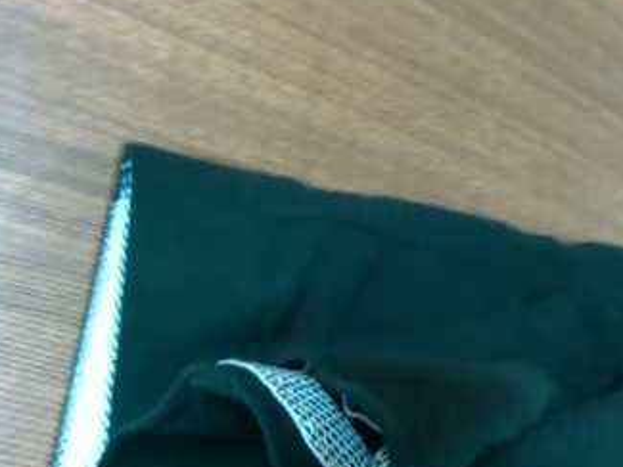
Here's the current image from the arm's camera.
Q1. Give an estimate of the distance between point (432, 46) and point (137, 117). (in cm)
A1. 13.5 cm

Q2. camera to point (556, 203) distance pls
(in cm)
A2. 27.7 cm

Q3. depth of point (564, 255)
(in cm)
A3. 26.4 cm

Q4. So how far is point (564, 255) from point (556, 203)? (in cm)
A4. 2.7 cm

